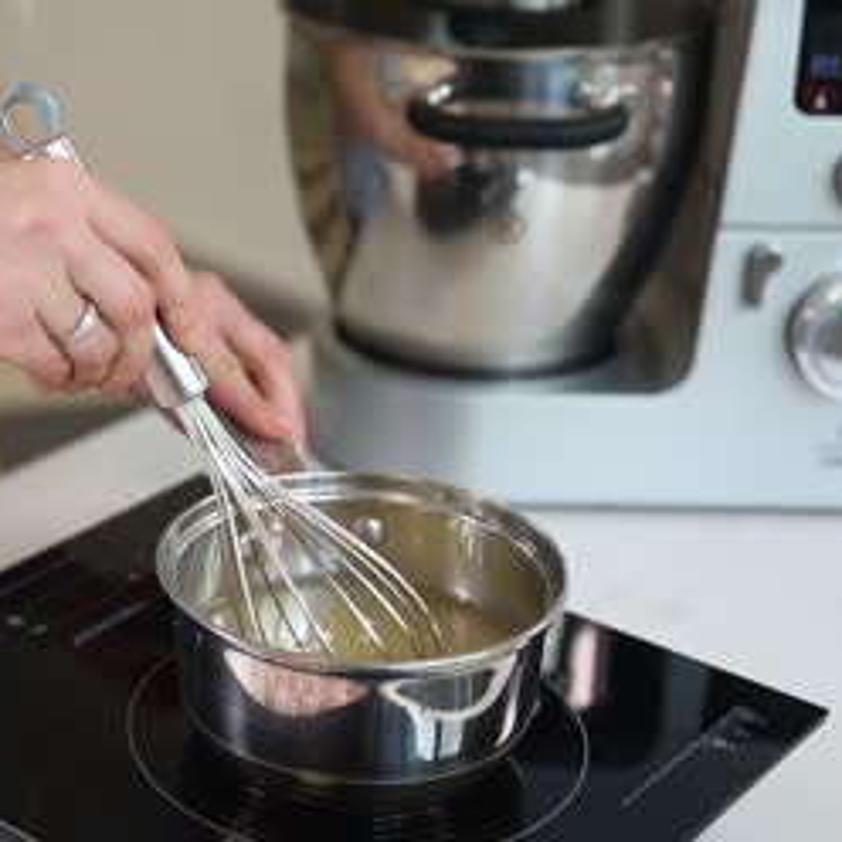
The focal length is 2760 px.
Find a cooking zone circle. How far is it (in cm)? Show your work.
Location: (354, 809)
Edges: (144, 775), (565, 806)
Apparent span = sqrt((565 - 144)^2 + (806 - 775)^2) = 422 px
Real span ≈ 15.7 cm
Depth = focal length * real span / apparent span = 2760 * 15.7 / 422 = 102.7 cm
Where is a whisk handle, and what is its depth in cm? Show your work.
Location: (59, 144)
Edges: (11, 86), (188, 398)
Apparent span = sqrt((188 - 11)^2 + (398 - 86)^2) = 359 px
Real span ≈ 14.2 cm
Depth = focal length * real span / apparent span = 2760 * 14.2 / 359 = 109.2 cm
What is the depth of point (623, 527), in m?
1.331
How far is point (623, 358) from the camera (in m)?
1.371
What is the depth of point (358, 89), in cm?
128.4
